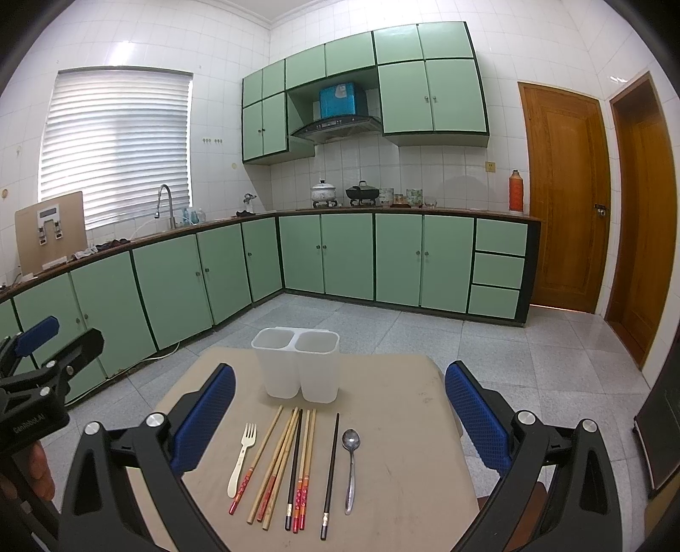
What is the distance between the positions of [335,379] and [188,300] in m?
1.501

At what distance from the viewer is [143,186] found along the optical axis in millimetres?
1521

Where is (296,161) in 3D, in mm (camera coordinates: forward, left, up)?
(2606, 481, 1408)

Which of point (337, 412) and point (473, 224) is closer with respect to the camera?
point (337, 412)

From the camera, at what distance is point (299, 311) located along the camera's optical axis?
6.839 feet

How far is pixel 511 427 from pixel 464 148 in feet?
7.706

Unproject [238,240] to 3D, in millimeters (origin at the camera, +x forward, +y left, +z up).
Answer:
(1911, 793, 378)

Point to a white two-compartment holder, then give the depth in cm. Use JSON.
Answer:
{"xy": [298, 361], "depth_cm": 42.1}

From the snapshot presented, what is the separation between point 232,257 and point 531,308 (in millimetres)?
2532

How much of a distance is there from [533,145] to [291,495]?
2.524 meters

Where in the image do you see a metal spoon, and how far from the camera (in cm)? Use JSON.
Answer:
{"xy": [351, 463], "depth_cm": 32.1}

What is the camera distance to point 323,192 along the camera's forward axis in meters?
2.209

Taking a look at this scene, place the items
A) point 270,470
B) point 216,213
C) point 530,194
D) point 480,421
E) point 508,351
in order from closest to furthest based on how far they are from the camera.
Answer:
point 480,421 → point 270,470 → point 508,351 → point 530,194 → point 216,213

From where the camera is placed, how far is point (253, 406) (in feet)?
1.452

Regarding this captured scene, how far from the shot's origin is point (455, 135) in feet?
4.918

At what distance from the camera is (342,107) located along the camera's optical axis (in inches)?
73.75

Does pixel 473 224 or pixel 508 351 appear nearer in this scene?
pixel 508 351

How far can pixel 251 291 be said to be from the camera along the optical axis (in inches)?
83.28

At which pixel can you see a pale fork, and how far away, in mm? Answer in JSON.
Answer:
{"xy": [242, 457], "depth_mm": 323}

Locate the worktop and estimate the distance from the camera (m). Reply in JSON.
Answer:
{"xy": [404, 408], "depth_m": 0.425}

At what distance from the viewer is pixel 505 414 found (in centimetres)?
7.2
